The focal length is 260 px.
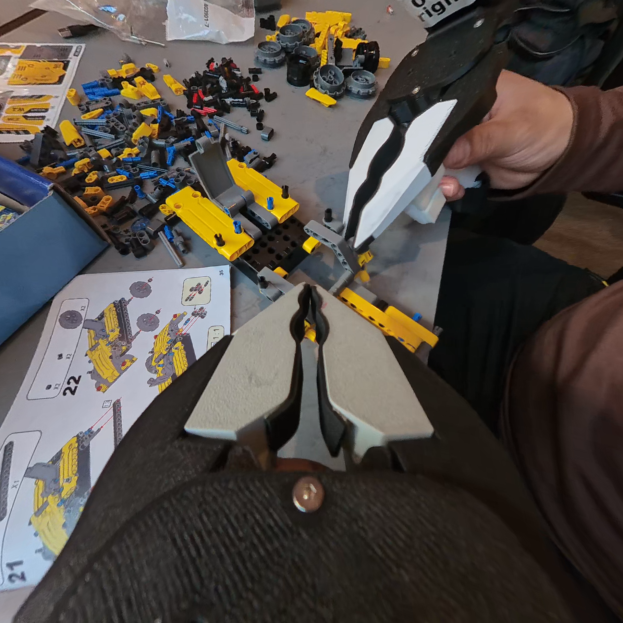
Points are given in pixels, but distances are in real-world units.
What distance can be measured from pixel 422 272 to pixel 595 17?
3.167ft

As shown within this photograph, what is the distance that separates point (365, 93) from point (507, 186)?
204mm

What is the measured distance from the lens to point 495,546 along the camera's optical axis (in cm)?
4.4

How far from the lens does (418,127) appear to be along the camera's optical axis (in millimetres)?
166

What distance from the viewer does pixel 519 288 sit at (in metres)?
0.333

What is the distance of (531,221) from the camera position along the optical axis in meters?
0.717

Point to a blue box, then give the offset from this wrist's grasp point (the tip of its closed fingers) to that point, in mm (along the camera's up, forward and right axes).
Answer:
[43,242], offset (29, 17, -173)

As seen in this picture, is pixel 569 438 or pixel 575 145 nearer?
pixel 575 145

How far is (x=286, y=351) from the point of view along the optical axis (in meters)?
0.089

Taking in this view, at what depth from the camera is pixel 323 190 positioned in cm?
25.5

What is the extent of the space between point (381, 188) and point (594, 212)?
5.581 feet

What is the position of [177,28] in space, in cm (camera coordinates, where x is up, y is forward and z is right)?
(36.7, 33.9, -17.4)

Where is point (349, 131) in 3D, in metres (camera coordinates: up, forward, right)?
(0.202, 0.294, 0.043)

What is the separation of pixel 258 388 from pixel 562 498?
303 mm

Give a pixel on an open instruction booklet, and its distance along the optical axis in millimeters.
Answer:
[101,354], 176 millimeters

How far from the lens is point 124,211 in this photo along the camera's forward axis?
22.1 cm

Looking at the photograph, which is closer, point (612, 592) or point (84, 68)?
point (612, 592)

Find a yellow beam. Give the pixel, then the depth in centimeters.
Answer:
[387, 320], 18.2 centimeters

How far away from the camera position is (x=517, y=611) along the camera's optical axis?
38 mm

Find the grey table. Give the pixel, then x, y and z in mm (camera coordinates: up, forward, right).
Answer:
(320, 141), at (185, 284, 10)

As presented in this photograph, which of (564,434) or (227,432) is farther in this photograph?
(564,434)
